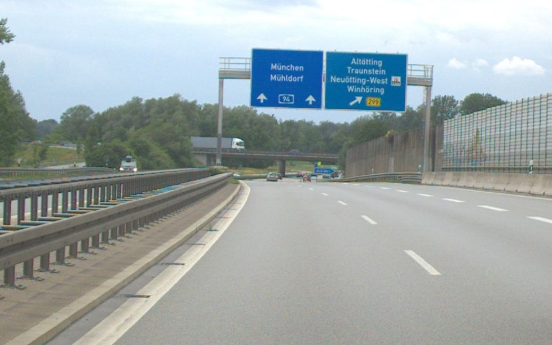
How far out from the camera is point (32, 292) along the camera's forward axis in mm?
19058

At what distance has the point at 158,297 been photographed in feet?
68.7

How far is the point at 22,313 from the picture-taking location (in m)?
17.0

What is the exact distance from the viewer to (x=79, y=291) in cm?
1986

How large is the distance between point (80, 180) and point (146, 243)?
21.8ft

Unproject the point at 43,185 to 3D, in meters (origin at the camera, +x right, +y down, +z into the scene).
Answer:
(-3.68, 0.21, 30.80)

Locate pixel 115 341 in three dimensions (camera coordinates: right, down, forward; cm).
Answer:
(-132, 139, 1602)

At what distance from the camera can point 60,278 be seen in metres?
21.6

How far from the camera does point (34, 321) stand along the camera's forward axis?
651 inches

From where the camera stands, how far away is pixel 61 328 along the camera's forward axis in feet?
52.8

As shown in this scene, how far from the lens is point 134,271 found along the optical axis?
23786mm

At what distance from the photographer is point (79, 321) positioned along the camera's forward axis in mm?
17012

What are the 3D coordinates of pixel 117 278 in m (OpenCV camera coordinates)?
(-1.84, 1.23, 22.57)
